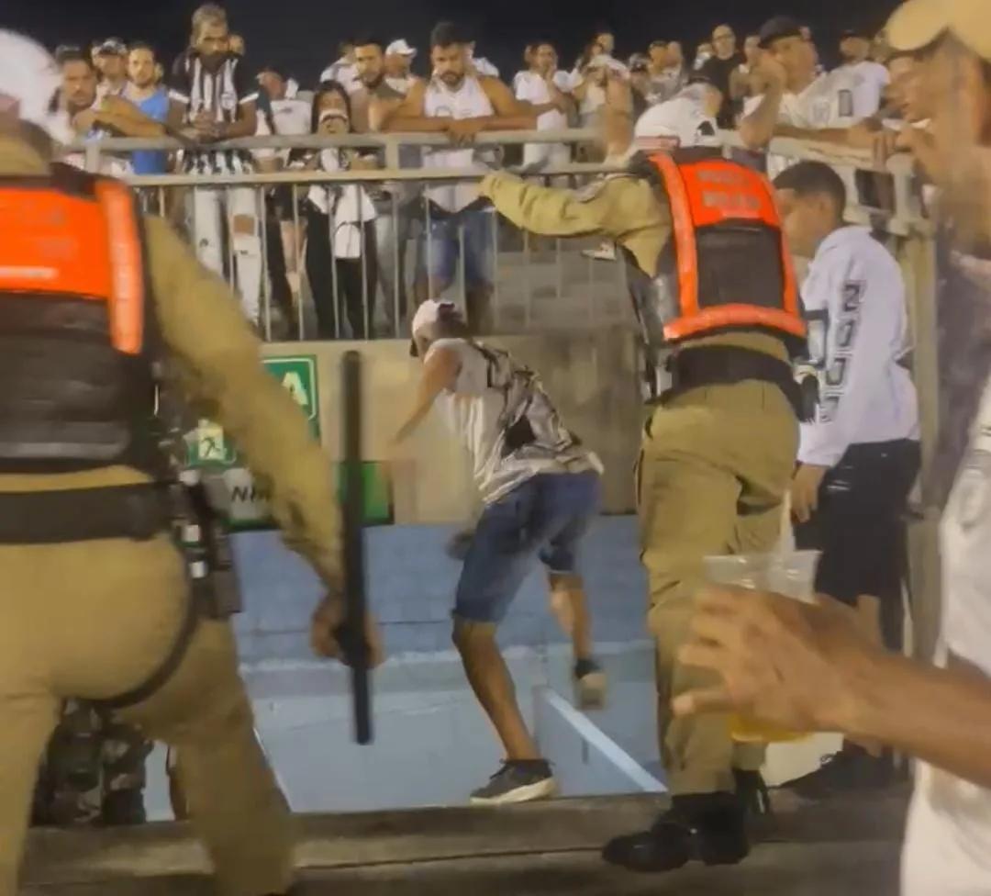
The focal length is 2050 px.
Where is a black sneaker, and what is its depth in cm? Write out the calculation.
Pixel: (685, 835)
Endpoints: (604, 858), (745, 820)
Span in the image = sqrt((745 - 604)^2 + (858 - 820)^2) = 146 px
Physical span ≈ 30.9 cm
Distance from the camera = focal length * physical span / span in the image = 2050 * 30.9 / 146 = 433.9 cm
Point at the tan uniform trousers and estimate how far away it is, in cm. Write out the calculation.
Pixel: (696, 520)
Endpoints: (682, 791), (723, 386)
Span in the image = sqrt((723 - 682)^2 + (791 - 386)^2) = 407 px
Physical span ≈ 85.5 cm
Distance from the camera = focal length * physical span / span in the image = 2050 * 85.5 / 407 = 430.7 cm
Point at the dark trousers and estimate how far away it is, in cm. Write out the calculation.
Pixel: (864, 528)
Endpoints: (870, 445), (886, 645)
Span in the image = sqrt((886 - 870)^2 + (645 - 445)^2) = 201 px
Physical span ≈ 43.3 cm
Distance from the camera = focal length * physical span / span in the image = 2050 * 43.3 / 201 = 441.6 cm
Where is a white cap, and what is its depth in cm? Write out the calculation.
Pixel: (677, 123)
Endpoints: (633, 134), (710, 116)
Span in the image = sqrt((710 - 633)^2 + (134 - 116)^2) = 79 px
Physical span ≈ 16.9 cm
Distance from the camera = focal length * physical span / span in the image = 2050 * 16.9 / 79 = 438.5 cm
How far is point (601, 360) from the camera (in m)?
4.306
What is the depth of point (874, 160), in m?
4.392
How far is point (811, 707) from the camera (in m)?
3.227
